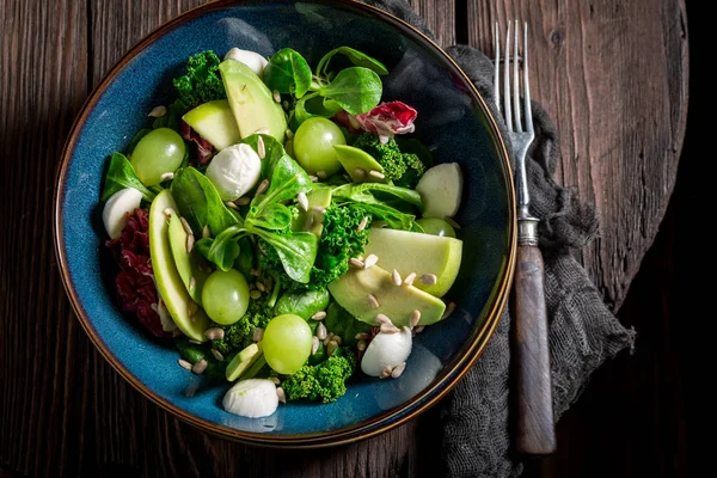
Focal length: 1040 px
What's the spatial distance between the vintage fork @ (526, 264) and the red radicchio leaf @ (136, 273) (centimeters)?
18 centimeters
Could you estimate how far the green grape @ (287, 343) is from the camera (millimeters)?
442 millimeters
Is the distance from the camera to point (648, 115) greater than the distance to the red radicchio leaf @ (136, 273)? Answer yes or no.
Yes
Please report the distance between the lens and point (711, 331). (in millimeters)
648 millimeters
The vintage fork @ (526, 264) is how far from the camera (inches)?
20 inches
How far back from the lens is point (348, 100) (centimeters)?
47 centimeters
